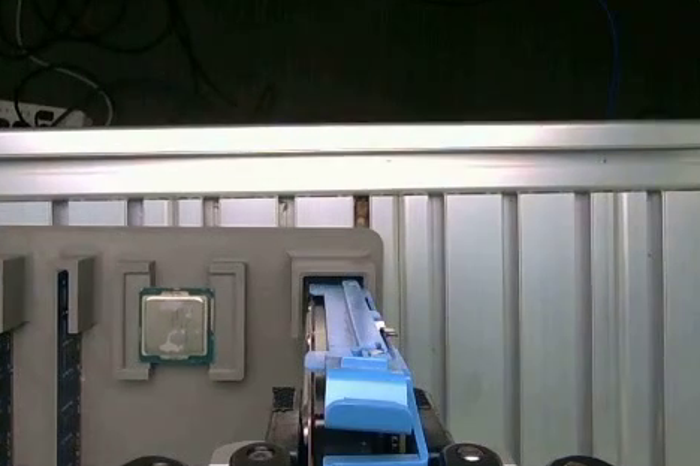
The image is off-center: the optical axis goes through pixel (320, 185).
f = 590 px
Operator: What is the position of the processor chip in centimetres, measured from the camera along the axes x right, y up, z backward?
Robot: [-7.1, -6.3, -29.2]
